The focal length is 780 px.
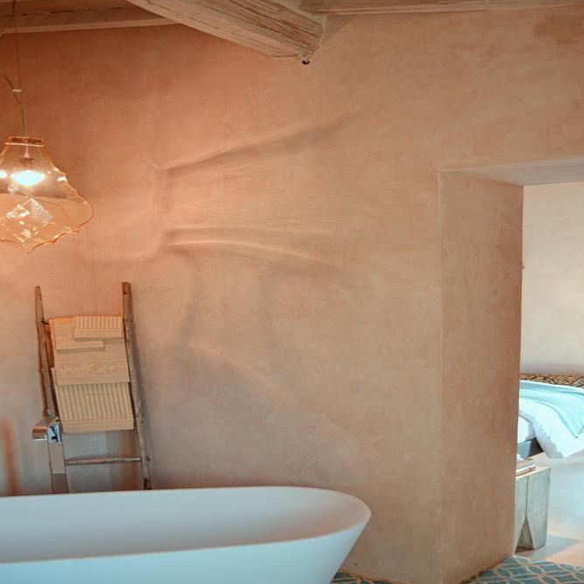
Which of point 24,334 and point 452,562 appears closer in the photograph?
point 452,562

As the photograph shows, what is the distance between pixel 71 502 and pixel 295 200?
1542 millimetres

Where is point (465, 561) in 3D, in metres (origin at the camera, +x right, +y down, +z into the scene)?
(0.73, 1.13, 3.25)

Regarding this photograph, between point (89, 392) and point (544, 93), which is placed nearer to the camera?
point (544, 93)

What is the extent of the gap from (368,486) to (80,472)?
155 centimetres

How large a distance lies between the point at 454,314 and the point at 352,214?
58cm

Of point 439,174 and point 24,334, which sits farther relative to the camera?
point 24,334

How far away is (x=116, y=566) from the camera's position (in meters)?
2.37

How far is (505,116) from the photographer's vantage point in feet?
9.44

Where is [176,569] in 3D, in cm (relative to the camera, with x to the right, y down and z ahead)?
(-36, 86, 243)

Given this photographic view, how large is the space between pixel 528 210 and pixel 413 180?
17.2 feet

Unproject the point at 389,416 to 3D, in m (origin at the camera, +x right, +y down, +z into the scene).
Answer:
(0.40, 0.50, 3.17)

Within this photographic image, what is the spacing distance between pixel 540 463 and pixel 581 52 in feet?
12.8

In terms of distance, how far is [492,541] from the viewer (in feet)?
11.2

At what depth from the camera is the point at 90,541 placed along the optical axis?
10.3ft

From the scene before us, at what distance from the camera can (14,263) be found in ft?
12.5

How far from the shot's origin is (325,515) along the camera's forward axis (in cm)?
303

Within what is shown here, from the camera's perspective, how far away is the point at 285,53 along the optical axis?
10.3 ft

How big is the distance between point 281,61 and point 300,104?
0.20 meters

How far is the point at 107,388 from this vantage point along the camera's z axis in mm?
3655

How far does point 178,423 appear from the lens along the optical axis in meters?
3.72
